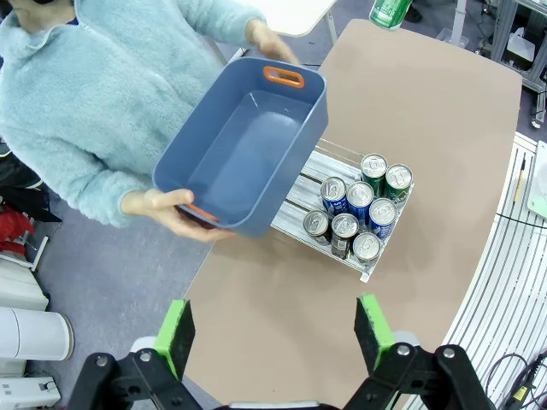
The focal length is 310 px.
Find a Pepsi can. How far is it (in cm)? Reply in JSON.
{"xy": [333, 187], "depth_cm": 58.4}
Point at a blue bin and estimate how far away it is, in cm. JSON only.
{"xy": [240, 151], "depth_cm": 56.1}
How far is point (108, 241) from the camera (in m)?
2.027
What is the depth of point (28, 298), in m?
1.749
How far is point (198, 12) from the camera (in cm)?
61.3
